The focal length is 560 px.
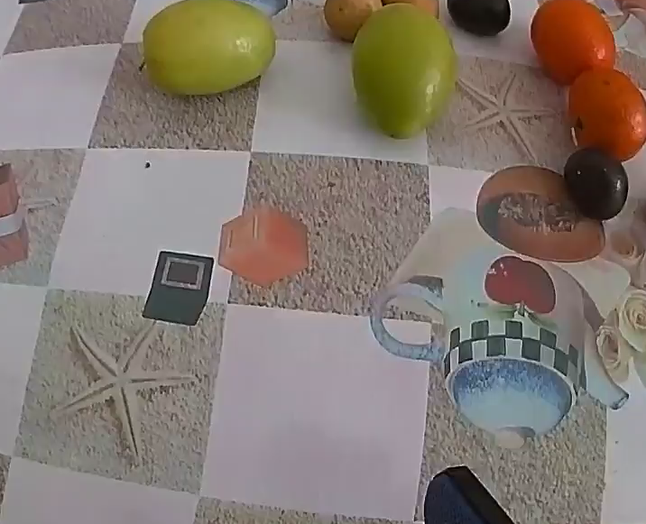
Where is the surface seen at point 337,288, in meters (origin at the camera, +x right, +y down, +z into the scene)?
(0.005, 0.008, 0.180)

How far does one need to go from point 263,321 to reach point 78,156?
0.335ft

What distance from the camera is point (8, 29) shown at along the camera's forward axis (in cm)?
23.6

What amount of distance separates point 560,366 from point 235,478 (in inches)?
4.40

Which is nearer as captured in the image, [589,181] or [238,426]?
[238,426]

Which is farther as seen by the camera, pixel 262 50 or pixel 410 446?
pixel 262 50

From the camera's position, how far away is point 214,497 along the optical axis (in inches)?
6.02

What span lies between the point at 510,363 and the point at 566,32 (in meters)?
0.132

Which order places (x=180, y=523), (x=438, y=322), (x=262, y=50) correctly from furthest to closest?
(x=262, y=50) → (x=438, y=322) → (x=180, y=523)

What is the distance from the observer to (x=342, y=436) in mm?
162

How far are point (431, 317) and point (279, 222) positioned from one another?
2.39 inches

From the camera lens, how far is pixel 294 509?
15.2 cm

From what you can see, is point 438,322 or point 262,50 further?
point 262,50

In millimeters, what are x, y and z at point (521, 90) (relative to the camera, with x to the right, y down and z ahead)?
(88, -72, 219)

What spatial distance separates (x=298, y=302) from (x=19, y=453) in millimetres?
106

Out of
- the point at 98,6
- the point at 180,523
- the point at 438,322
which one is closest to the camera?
the point at 180,523

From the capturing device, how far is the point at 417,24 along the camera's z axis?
0.616 ft

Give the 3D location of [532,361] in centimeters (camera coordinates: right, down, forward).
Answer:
(7.0, 3.1, 17.2)

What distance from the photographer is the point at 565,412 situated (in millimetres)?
166

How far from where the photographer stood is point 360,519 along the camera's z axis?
152mm

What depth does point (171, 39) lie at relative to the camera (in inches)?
7.33

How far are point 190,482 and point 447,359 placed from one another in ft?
0.290

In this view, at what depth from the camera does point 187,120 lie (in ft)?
0.685
